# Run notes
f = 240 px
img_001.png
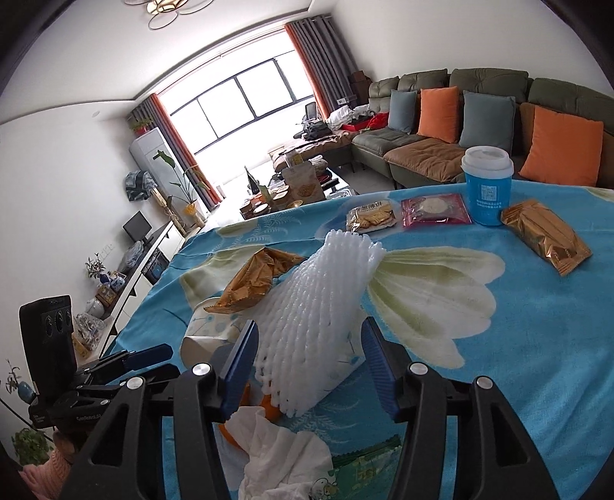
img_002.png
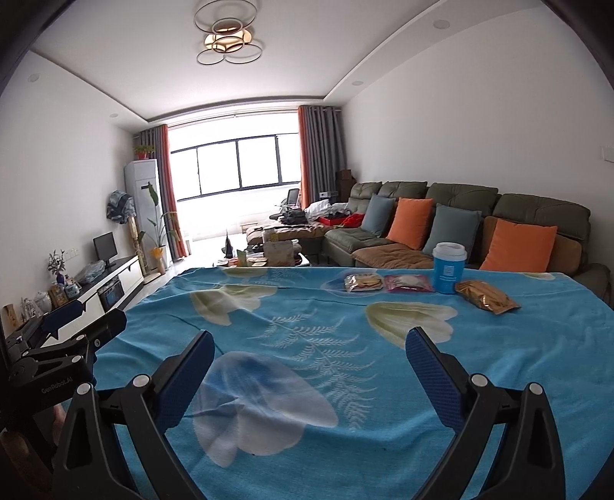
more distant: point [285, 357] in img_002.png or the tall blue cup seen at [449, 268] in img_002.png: tall blue cup seen at [449, 268] in img_002.png
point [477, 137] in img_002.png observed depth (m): 1.2
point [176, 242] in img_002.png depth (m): 3.1
